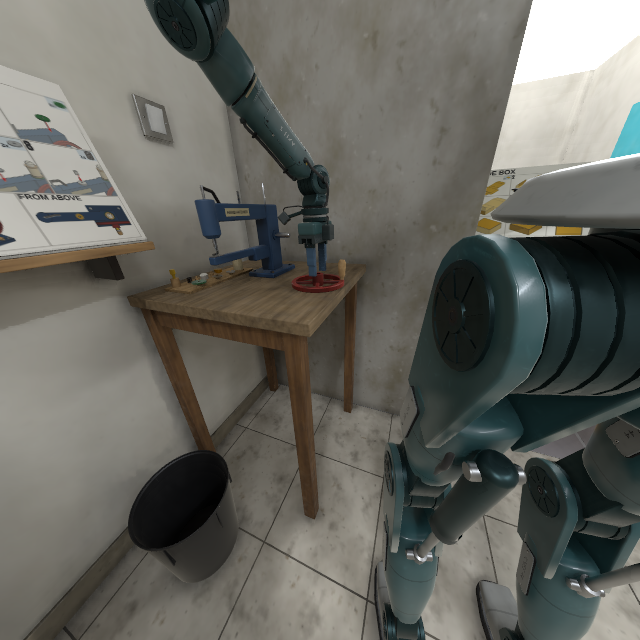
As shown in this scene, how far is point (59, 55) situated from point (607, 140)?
19.944 feet

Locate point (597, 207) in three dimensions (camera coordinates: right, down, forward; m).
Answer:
(0.129, -0.052, 0.105)

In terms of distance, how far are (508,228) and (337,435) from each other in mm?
1161

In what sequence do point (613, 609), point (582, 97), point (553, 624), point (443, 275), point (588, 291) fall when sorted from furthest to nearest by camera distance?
point (582, 97) > point (613, 609) > point (553, 624) > point (443, 275) > point (588, 291)

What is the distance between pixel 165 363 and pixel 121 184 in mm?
501

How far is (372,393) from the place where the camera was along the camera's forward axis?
3.770 ft

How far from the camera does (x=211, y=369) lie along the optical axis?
945 millimetres

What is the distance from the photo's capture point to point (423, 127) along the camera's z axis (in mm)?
664

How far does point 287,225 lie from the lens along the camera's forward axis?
945 mm

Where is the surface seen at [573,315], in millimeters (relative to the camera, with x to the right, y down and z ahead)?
(133, -2, 118)

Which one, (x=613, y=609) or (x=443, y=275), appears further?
(x=613, y=609)

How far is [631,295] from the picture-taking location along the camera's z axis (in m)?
0.116

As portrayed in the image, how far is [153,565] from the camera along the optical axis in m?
0.682

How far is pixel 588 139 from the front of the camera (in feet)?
12.477

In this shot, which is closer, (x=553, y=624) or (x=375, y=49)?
(x=553, y=624)

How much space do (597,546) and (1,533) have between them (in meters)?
1.143

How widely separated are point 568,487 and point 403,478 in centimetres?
25.8

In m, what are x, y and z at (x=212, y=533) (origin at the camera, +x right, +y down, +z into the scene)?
(-0.283, 0.562, 0.593)

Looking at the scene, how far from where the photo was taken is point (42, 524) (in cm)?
52.8

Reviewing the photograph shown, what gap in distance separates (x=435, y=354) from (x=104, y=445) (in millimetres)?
873

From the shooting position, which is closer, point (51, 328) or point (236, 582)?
point (51, 328)

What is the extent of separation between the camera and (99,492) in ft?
2.055

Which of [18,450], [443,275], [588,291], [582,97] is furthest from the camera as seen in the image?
[582,97]
